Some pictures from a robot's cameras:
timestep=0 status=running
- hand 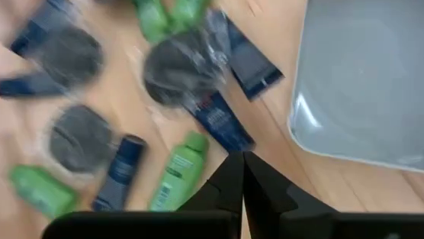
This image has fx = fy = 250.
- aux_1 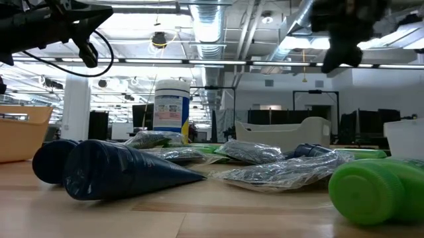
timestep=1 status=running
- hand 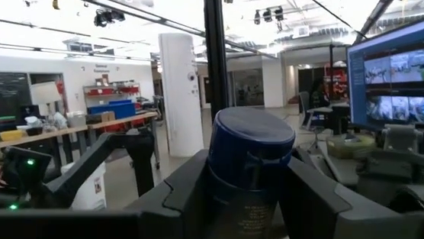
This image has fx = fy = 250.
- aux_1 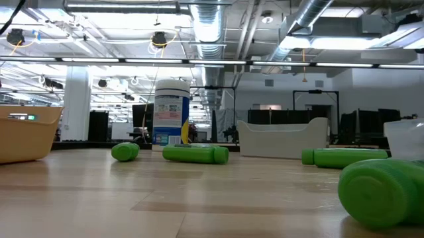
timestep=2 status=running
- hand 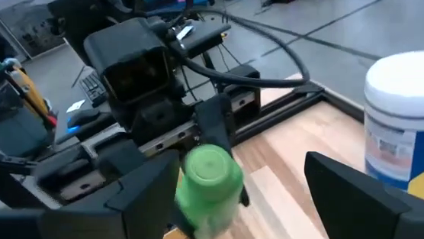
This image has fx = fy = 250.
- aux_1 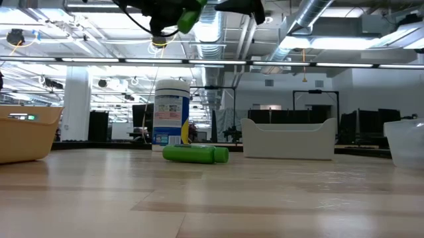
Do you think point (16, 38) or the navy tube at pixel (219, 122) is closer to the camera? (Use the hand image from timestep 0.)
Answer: The navy tube at pixel (219, 122)
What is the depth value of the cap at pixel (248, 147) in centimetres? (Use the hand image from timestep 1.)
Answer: 8.2 centimetres
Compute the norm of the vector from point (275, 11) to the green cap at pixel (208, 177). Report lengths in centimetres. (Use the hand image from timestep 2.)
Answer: 505.2 centimetres
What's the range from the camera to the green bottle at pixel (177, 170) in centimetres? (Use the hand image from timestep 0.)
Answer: 25.6 centimetres
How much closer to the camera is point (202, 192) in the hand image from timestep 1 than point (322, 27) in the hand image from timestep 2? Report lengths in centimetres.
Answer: 321.6 centimetres
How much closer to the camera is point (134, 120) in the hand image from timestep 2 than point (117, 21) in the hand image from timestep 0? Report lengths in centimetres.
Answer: 14.8 centimetres
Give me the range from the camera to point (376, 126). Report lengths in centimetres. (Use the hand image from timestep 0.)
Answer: 23.7 centimetres
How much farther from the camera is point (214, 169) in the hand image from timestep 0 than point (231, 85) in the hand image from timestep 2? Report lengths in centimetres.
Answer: 5.6 centimetres
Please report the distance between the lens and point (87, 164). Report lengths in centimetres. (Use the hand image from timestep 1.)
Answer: 53.1 centimetres
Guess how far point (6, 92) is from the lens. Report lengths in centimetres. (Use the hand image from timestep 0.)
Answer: 34.1 centimetres
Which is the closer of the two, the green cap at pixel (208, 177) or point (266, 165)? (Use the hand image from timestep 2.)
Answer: The green cap at pixel (208, 177)
